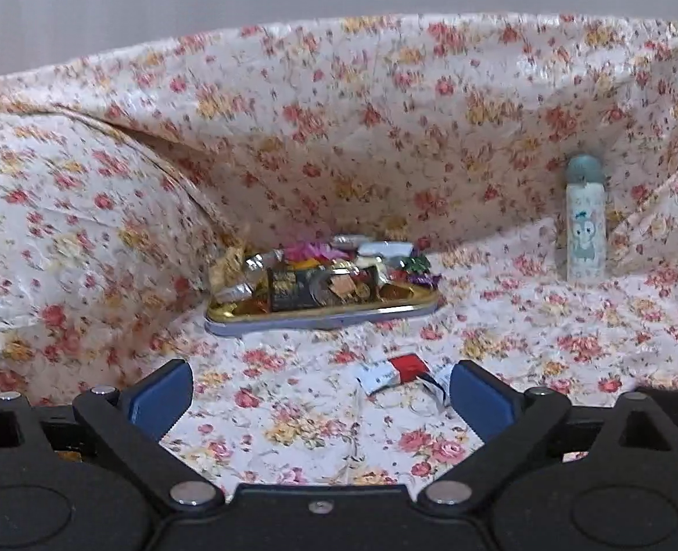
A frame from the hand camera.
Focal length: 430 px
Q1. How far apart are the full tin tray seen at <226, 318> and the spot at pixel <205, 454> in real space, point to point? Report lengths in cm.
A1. Roughly 20.8 centimetres.

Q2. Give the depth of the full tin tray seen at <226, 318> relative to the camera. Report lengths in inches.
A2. 20.7 inches, roughly.

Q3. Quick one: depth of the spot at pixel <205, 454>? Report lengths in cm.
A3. It's about 34.8 centimetres away.

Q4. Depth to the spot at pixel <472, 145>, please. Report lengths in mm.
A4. Somewhere near 578 millimetres.

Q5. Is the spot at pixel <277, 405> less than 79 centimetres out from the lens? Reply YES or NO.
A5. YES

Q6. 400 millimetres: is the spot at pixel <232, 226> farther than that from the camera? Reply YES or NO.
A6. YES

